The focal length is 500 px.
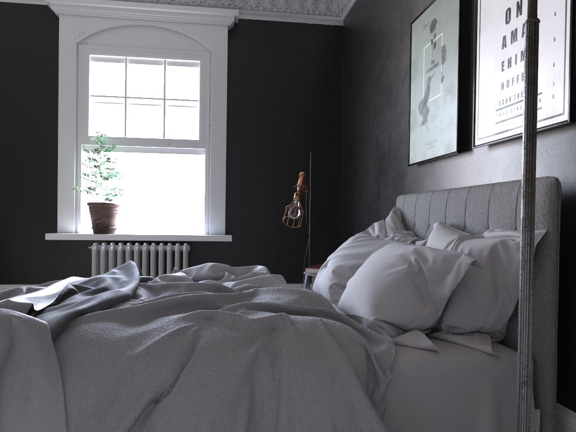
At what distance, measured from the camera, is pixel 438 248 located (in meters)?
2.48

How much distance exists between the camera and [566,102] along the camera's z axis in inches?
81.2

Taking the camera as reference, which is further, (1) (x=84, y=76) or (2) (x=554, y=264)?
(1) (x=84, y=76)

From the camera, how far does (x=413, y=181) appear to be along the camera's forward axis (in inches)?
150

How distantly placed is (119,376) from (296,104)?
475 centimetres

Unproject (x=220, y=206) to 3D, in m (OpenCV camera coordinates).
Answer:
(-0.78, -0.23, 5.75)

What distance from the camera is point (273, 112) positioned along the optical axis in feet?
19.5

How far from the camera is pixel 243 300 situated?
8.35 ft

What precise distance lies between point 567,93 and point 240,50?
14.7 feet

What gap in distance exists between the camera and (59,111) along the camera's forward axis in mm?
5494

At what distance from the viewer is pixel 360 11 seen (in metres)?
5.31

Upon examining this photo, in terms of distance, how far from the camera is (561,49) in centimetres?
209

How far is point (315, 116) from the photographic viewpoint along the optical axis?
6.02 m

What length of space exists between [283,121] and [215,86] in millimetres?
889

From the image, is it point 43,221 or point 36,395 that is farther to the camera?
point 43,221

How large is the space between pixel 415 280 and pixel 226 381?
3.13ft

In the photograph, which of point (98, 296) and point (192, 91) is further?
point (192, 91)

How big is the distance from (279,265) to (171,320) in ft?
13.1

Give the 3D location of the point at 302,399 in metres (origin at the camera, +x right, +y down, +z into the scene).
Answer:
(0.05, 0.61, 1.75)

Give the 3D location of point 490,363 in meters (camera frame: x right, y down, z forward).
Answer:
(0.81, 0.55, 2.00)

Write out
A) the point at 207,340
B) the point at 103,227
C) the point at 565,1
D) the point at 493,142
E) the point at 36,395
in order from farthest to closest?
the point at 103,227 → the point at 493,142 → the point at 565,1 → the point at 207,340 → the point at 36,395

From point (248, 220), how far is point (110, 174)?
1.65 meters

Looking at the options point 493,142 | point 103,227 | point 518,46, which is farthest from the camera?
point 103,227
